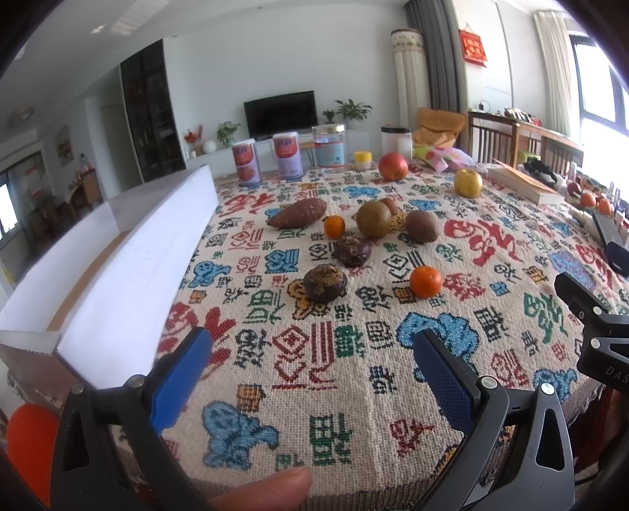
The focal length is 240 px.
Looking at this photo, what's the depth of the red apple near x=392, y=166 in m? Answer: roughly 0.48 meters
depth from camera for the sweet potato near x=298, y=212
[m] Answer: roughly 0.35 meters
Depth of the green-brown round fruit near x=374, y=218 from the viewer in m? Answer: roughly 0.30 meters
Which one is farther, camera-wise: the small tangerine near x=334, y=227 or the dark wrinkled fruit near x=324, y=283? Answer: the small tangerine
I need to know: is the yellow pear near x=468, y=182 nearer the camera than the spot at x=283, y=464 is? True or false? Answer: false
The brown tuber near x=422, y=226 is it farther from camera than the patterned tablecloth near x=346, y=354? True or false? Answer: true
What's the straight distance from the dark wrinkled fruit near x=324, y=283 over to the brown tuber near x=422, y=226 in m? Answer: roughly 0.15 meters
